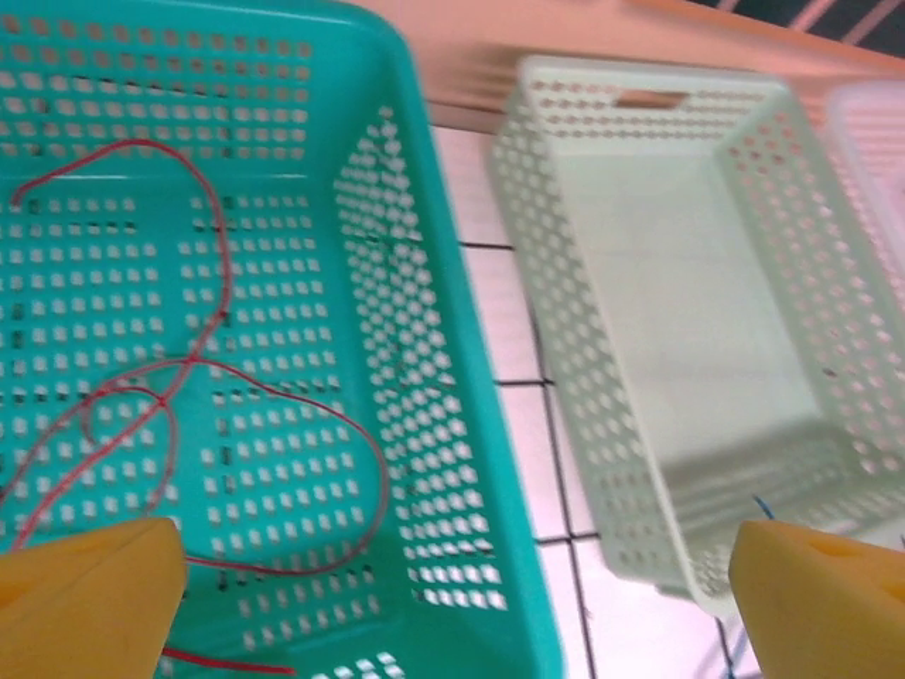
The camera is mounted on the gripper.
[request] If you covered the half of the photo that does show the pale mint perforated plastic basket at (711, 296), which half would stay visible, left or right?
[a] left
[b] right
[reply] a
[request] Suppose a half-photo thumbnail must exclude the part of the teal basket at (290, 99). Which half, left or right, should it show?
[a] right
[b] left
[reply] a
